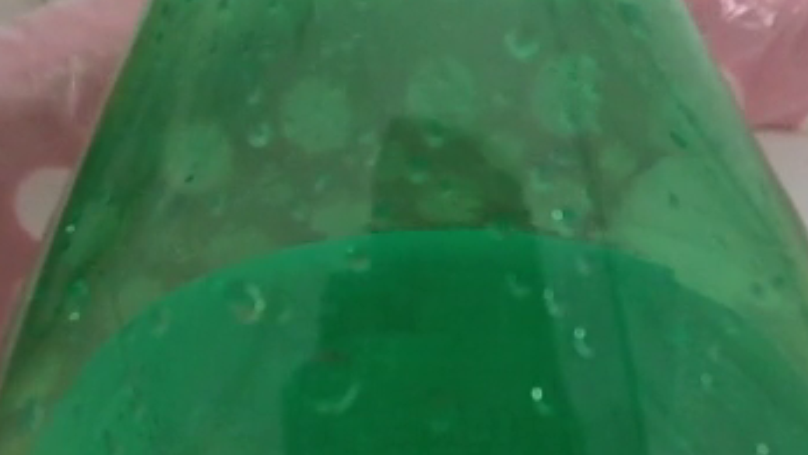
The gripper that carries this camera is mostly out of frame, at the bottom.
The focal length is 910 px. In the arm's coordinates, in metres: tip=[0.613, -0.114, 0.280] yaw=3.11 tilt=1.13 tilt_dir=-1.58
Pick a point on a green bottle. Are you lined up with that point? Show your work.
Green bottle: pixel (423, 260)
Where the gripper would land if it went straight down: (444, 444)
Gap right in the image ~ 0.000 m
Gap up in the image ~ -0.004 m
Image right, in the arm's axes = (cos(yaw), sin(yaw)) = (cos(3.11), sin(3.11)) = (-1.000, 0.032)
Image up, in the arm's axes = (-sin(yaw), cos(yaw)) = (-0.032, -1.000)
Move = gap right * image right + gap up * image up = 0.000 * (-1.000, 0.032) + (-0.004) * (-0.032, -1.000) = (0.000, 0.004) m
Target = tip + move = (0.613, -0.114) + (0.000, 0.004) = (0.613, -0.110) m
Length of the move = sqrt(0.000**2 + 0.004**2) = 0.004 m
Lined up (within 0.02 m)? 0.004 < 0.02, so yes
